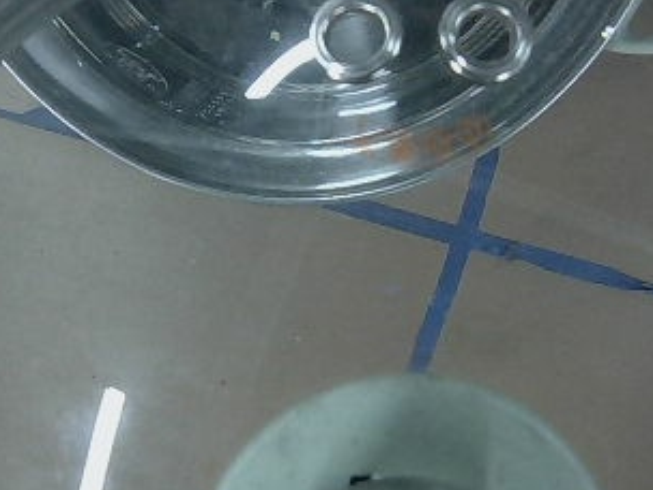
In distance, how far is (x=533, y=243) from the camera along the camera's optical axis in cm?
47.4

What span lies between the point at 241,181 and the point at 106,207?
0.173 m

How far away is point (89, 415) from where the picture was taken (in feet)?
1.673

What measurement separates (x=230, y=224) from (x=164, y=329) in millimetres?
65

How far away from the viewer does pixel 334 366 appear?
501mm

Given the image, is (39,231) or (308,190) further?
(39,231)

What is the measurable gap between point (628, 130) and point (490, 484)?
1.061 ft

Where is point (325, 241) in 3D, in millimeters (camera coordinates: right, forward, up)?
(-1, 482, 2)

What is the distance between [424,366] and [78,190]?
7.47 inches

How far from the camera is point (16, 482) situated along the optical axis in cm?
52.0

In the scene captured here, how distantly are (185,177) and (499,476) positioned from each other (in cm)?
19.4

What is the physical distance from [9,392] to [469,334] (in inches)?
9.20

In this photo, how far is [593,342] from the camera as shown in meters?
0.487

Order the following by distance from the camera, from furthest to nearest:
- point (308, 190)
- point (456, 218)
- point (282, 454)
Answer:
point (456, 218), point (308, 190), point (282, 454)

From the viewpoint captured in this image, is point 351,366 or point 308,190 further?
point 351,366

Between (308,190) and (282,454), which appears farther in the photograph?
(308,190)

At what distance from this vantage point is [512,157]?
0.462m

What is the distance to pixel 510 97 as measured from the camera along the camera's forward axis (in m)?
0.324

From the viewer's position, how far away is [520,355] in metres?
0.492

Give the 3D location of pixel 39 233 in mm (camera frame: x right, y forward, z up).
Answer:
(-139, 488, 6)

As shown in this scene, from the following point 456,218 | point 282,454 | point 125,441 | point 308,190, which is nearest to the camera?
point 282,454

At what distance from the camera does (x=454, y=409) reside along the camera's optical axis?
16.6 cm

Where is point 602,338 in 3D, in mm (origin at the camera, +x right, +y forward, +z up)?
(135, 486, -46)
